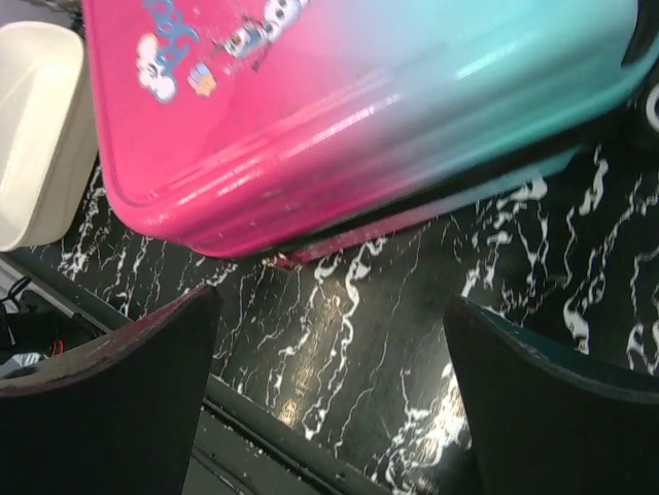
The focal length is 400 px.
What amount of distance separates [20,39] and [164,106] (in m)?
0.640

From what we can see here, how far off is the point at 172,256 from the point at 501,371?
1.790ft

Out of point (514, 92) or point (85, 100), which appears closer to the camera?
point (514, 92)

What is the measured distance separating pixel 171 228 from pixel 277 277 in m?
0.227

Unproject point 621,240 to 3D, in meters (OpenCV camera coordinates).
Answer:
(0.262, -0.010, 0.363)

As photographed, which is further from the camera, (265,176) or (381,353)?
(381,353)

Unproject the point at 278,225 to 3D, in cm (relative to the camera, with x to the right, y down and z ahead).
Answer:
(-4.2, -2.0, 30.8)

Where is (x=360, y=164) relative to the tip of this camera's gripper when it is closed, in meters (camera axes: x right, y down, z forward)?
(0.019, -0.074, 0.102)

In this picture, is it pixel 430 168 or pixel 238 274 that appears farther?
pixel 238 274

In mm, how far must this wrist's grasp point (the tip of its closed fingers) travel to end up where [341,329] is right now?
316

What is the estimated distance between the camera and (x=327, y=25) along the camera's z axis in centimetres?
23.6

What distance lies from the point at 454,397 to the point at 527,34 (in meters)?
0.327

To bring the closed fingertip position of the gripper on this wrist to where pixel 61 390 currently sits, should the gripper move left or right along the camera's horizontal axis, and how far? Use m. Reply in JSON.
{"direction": "left", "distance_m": 0.043}

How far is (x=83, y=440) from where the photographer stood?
2.76 inches

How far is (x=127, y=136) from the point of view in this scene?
292 mm

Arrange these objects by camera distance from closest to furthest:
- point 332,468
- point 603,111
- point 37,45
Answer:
1. point 603,111
2. point 332,468
3. point 37,45

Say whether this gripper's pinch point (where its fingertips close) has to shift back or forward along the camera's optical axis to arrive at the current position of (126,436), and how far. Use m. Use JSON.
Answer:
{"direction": "back", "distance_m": 0.065}

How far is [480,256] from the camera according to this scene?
40.9cm

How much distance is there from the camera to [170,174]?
27.0cm

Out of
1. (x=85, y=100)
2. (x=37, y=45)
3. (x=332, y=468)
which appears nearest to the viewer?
(x=332, y=468)

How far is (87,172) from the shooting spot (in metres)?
0.653

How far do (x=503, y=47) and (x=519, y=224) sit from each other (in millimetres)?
235

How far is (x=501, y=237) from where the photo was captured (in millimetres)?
403

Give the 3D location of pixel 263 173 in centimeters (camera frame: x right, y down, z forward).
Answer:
(-4.3, -4.7, 24.4)

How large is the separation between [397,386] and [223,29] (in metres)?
0.360

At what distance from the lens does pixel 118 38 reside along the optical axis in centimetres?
31.1

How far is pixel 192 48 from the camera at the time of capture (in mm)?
278
